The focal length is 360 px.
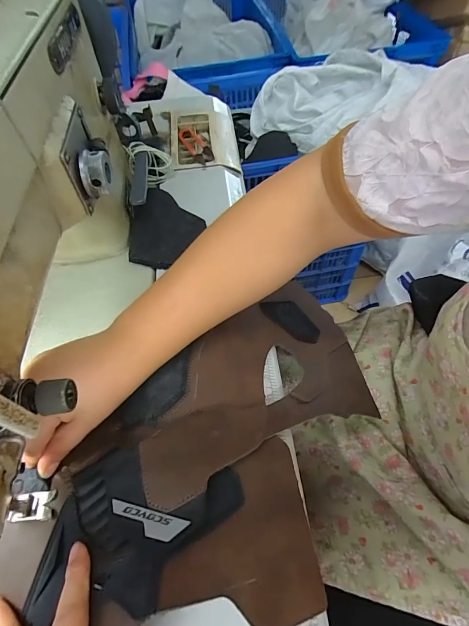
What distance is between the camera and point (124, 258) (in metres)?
0.423

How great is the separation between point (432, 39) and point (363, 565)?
1528 millimetres

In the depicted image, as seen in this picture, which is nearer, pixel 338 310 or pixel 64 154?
pixel 64 154

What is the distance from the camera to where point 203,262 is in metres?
0.292

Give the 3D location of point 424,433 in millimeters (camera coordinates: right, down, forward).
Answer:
(203, 129, 394)

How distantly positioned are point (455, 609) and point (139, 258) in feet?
1.575

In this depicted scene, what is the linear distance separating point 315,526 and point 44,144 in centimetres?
46.7

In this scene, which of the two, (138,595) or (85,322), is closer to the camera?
(138,595)

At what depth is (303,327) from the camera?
0.427 m

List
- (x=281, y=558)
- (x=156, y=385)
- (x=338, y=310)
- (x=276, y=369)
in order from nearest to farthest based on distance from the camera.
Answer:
1. (x=281, y=558)
2. (x=156, y=385)
3. (x=276, y=369)
4. (x=338, y=310)

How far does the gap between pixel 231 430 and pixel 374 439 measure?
21.7 centimetres

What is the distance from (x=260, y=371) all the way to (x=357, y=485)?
0.228 m

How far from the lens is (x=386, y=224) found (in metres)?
0.267

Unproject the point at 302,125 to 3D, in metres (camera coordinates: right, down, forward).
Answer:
(0.146, -0.405, 0.770)

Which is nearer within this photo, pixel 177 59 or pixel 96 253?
pixel 96 253

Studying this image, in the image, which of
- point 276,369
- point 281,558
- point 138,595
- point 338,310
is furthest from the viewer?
point 338,310

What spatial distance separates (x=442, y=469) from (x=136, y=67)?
151.3cm

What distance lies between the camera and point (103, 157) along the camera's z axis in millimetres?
290

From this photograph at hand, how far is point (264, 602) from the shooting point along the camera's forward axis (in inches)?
9.34

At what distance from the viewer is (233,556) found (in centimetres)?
24.9

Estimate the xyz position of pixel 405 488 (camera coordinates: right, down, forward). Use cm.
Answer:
(17.6, 18.1, 38.2)

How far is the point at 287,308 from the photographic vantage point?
43.2 cm

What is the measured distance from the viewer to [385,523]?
0.415 meters
